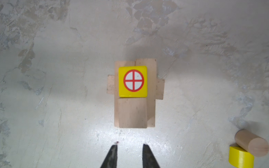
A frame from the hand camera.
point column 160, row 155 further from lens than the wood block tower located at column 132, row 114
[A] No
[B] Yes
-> [B] Yes
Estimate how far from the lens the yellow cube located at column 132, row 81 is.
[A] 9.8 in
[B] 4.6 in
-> [B] 4.6 in
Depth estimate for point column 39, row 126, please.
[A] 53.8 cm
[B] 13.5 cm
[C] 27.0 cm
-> [C] 27.0 cm
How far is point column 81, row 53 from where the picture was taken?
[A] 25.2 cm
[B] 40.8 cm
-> [A] 25.2 cm
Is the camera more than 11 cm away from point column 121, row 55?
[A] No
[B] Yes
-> [B] Yes
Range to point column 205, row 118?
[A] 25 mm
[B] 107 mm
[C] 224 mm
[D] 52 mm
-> [C] 224 mm
